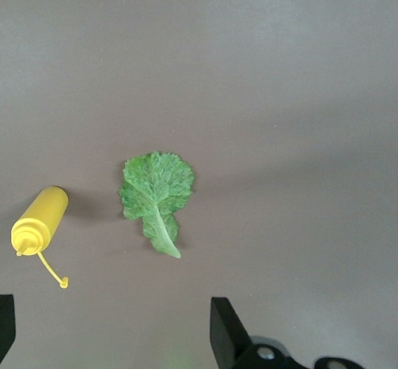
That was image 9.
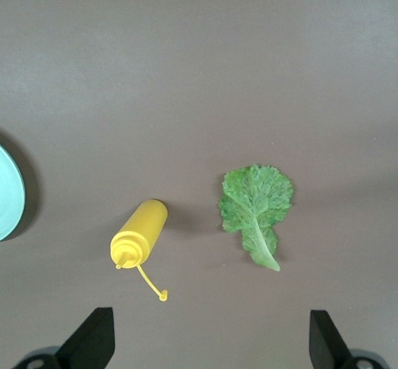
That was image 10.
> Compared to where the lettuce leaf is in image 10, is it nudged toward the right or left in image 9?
left
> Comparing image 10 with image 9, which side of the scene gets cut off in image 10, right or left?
right
